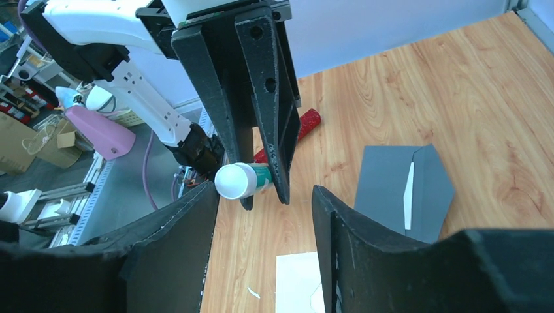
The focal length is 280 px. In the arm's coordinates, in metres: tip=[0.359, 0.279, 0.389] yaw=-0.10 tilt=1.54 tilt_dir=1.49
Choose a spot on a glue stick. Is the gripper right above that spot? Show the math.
Glue stick: at (243, 178)
Spot straight below the gripper: (263, 188)
Offset right in the picture: about -0.005 m
Offset up in the picture: about -0.001 m
Picture right, in the arm's axes = (cos(yaw), sin(yaw)) = (cos(-0.10), sin(-0.10)) = (0.995, -0.100)
Picture up, in the arm's axes = (-sin(yaw), cos(yaw)) = (0.100, 0.995)
Move = offset right * picture right + offset up * picture up = -0.005 * (0.995, -0.100) + (-0.001) * (0.100, 0.995) = (-0.005, 0.000) m
Goal = tip + move = (0.359, 0.279) + (-0.005, 0.000) = (0.354, 0.279) m
Distance to move = sqrt((-0.005)^2 + 0.000^2) = 0.005 m
Lined up (within 0.02 m)? 0.005 < 0.02, so yes
